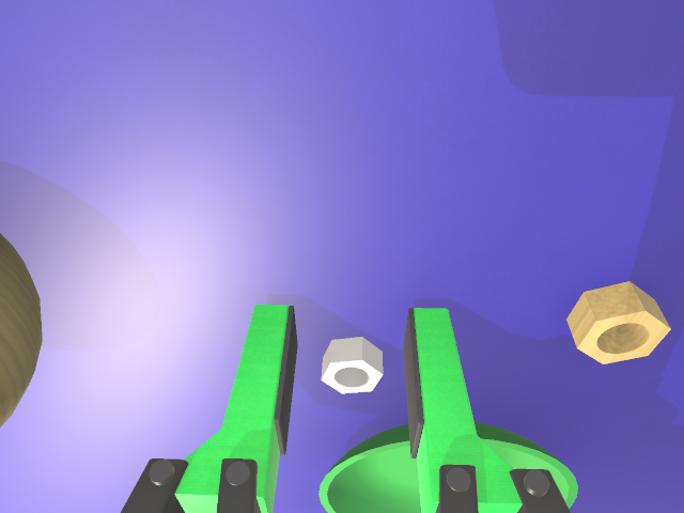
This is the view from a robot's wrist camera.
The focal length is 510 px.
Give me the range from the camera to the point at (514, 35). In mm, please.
About 91 mm

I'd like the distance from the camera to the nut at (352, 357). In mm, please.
About 145 mm

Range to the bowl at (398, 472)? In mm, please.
About 200 mm

